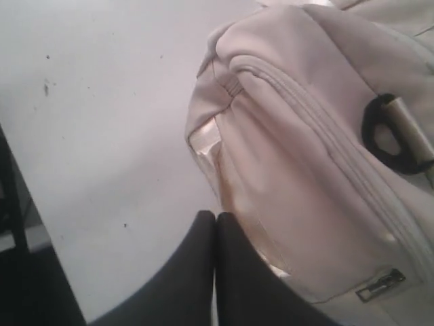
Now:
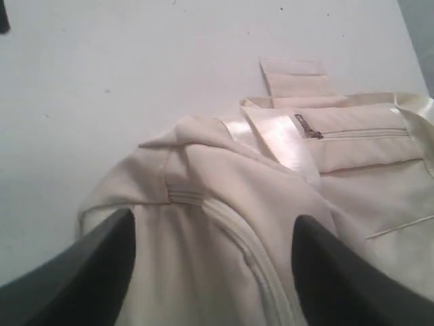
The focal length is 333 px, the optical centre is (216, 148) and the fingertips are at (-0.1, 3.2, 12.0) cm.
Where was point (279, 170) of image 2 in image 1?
[269, 9]
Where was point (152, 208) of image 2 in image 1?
[227, 110]
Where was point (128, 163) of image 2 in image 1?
[197, 92]
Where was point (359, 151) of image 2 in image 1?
out of view
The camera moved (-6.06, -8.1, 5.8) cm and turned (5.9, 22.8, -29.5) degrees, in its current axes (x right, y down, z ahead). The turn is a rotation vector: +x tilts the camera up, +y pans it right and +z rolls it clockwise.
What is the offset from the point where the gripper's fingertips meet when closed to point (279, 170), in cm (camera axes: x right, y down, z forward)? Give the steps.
In image 1: (269, 9)
Lens distortion: small
Without the rotation = (269, 9) rotated by (-5.9, -22.8, 29.5) degrees = (192, 58)
Shift in y = 58 - 170 = -112 px
Pixels from centre = 58 - 148 = -90 px
Depth = (focal length · move down - pixels from centre · move ahead) / shift = (333 · (-8.1) - (-90) · 5.8) / (-112) = (-2697.3 - (-522)) / (-112) = -2175.3 / (-112) = 19.4 cm
Right of the camera = (x - centre x) · depth / focal length = (279 - 216) · 19.4 / 333 = 3.7 cm
Down from the camera = (y - centre y) · depth / focal length = (170 - 148) · 19.4 / 333 = 1.3 cm
Offset = (right, down, depth) - fingertips = (3.7, 1.3, 19.4) - (-0.1, 3.2, 12.0) = (3.8, -1.9, 7.4) cm
If I closed now, would that point be between the fingertips? no
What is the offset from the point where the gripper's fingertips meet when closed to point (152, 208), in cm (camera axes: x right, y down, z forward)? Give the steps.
In image 1: (227, 110)
Lens distortion: small
Without the rotation = (227, 110) rotated by (-5.9, -22.8, 29.5) degrees = (105, 118)
Shift in y = 118 - 208 = -90 px
Pixels from centre = 118 - 148 = -30 px
Depth = (focal length · move down - pixels from centre · move ahead) / shift = (333 · (-8.1) - (-30) · 5.8) / (-90) = (-2697.3 - (-174)) / (-90) = -2523.3 / (-90) = 28.0 cm
Right of the camera = (x - centre x) · depth / focal length = (152 - 216) · 28.0 / 333 = -5.4 cm
Down from the camera = (y - centre y) · depth / focal length = (208 - 148) · 28.0 / 333 = 5.0 cm
Offset = (right, down, depth) - fingertips = (-5.4, 5.0, 28.0) - (-0.1, 3.2, 12.0) = (-5.3, 1.8, 16.0) cm
If I closed now, would that point be between the fingertips? no
